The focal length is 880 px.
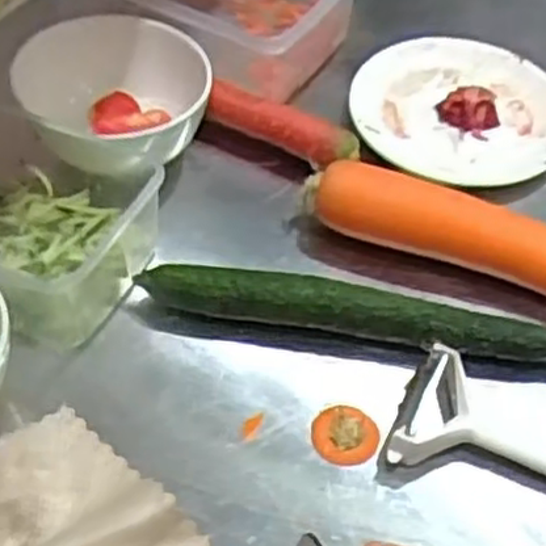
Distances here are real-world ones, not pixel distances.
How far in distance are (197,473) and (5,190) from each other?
27.0cm

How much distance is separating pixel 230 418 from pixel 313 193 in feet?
0.613

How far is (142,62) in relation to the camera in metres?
0.705

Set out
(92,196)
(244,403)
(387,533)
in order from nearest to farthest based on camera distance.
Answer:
1. (387,533)
2. (244,403)
3. (92,196)

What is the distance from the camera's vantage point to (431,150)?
2.298 feet

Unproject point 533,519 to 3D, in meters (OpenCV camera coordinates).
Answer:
(0.151, 0.142, 0.488)

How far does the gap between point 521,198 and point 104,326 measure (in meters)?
0.325

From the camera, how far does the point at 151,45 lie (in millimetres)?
702

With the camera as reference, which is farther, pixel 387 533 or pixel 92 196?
pixel 92 196

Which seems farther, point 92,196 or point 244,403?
point 92,196

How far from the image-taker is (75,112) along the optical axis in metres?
0.711

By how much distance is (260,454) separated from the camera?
520mm

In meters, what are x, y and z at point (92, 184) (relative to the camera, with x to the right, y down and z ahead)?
(-0.126, -0.060, 0.643)

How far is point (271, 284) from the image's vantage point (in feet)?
1.880

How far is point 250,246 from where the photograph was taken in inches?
25.47

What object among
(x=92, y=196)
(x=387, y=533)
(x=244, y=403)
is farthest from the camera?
(x=92, y=196)

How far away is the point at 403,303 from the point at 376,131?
0.637 feet

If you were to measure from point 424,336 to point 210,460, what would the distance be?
6.22 inches

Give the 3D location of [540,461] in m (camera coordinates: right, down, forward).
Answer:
(0.160, 0.112, 0.509)

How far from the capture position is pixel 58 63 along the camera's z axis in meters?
0.688

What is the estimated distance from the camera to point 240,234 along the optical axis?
0.648m

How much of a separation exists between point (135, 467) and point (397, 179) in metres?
0.265
